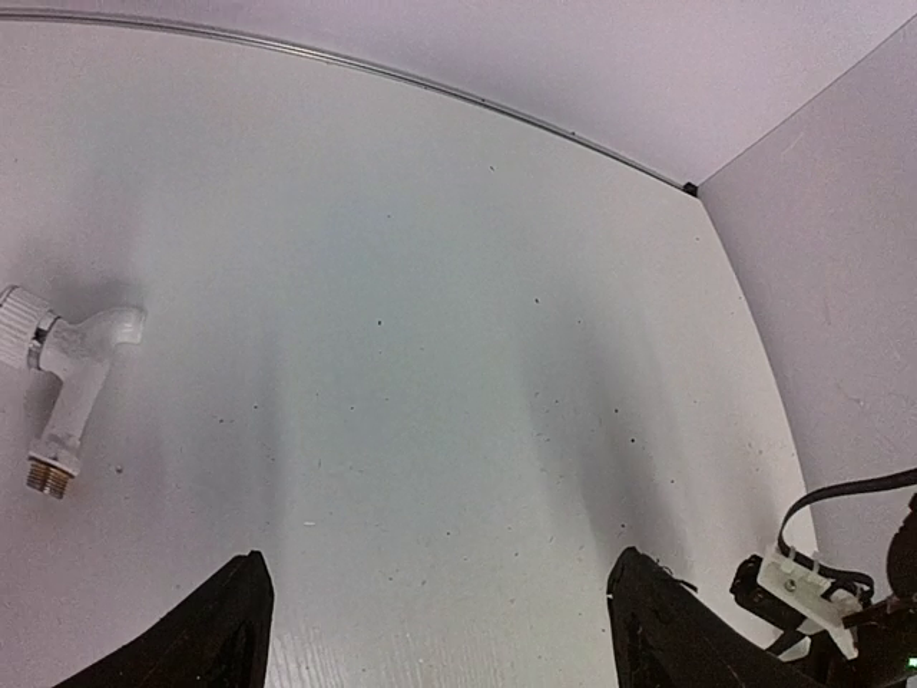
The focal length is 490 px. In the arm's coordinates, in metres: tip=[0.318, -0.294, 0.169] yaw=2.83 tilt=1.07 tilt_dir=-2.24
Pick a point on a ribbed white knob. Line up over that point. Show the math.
Ribbed white knob: pixel (23, 308)
Going straight down, the gripper lands at: (269, 574)
Error right in the image ~ -0.153 m
Error up in the image ~ 0.096 m
Image right, in the arm's axes = (cos(yaw), sin(yaw)) = (cos(2.83), sin(2.83)) = (-0.952, 0.307)
Image up, in the arm's axes = (-sin(yaw), cos(yaw)) = (-0.307, -0.952)
Move = error right * image right + error up * image up = -0.153 * (-0.952, 0.307) + 0.096 * (-0.307, -0.952) = (0.116, -0.138) m
Target = tip + move = (0.318, -0.294) + (0.116, -0.138) = (0.434, -0.432) m
Length of the move = sqrt(0.116**2 + (-0.138)**2) = 0.180 m
Lined up to begin with (within 0.02 m)? 0.180 >= 0.02, so no
